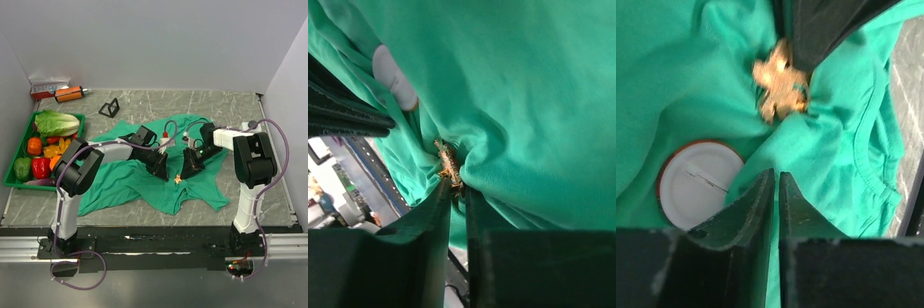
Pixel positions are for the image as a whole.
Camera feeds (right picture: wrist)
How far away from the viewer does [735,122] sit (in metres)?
0.149

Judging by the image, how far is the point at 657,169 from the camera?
0.438 feet

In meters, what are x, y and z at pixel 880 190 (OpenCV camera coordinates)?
(0.082, 0.027, 0.230)

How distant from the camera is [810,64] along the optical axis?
0.143 metres

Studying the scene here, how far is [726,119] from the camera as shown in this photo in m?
0.147

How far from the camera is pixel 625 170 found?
115 mm

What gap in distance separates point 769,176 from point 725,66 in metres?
0.050

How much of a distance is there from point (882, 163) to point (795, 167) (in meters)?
0.102

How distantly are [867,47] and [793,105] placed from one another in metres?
0.053

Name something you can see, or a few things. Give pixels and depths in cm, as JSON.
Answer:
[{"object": "tiny orange-gold star-shaped brooch", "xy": [780, 83], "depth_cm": 15.2}]

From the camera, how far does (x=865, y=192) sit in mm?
225

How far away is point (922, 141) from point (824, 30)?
193 mm

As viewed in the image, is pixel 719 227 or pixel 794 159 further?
pixel 794 159

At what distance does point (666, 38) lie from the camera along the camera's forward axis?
126mm

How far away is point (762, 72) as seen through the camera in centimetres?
14.4

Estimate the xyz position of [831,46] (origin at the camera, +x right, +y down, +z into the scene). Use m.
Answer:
(0.028, -0.049, 0.138)

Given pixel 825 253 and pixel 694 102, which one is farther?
pixel 694 102
